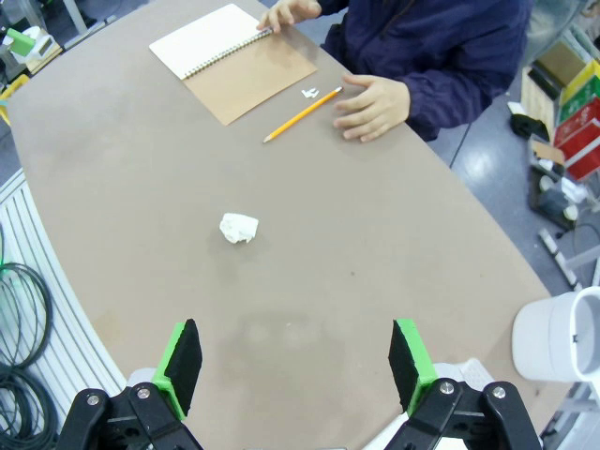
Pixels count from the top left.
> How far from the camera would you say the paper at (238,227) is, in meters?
About 0.464 m from the camera.
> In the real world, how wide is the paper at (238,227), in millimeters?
The paper at (238,227): about 51 mm.
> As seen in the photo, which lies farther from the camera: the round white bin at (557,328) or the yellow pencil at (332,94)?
The yellow pencil is deeper.
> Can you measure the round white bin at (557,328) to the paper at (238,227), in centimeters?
Straight line: 46.4 cm.
